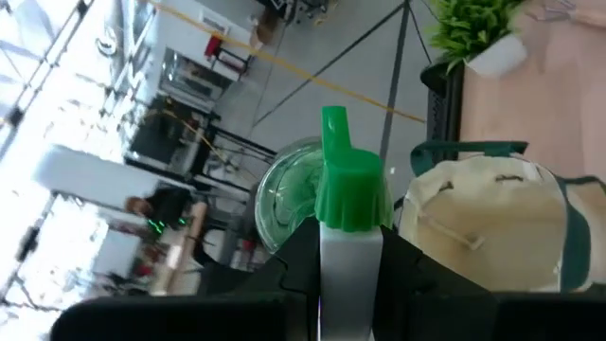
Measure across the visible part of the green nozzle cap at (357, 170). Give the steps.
Physical size ≈ 1.4 cm
Edges: (323, 167), (381, 172)
Size in pixels = √((381 - 323)² + (172 - 167)²) = 58 px
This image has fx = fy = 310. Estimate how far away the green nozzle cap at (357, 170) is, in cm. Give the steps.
Distance from the camera = focal length × physical size / size in pixels = 310 × 1.4 / 58 = 7.5 cm
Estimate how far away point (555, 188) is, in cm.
27.2
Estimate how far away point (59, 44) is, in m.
3.446
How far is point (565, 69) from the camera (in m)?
0.395
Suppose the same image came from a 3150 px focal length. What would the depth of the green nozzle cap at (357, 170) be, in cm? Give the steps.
Distance from the camera = focal length × physical size / size in pixels = 3150 × 1.4 / 58 = 76.0 cm
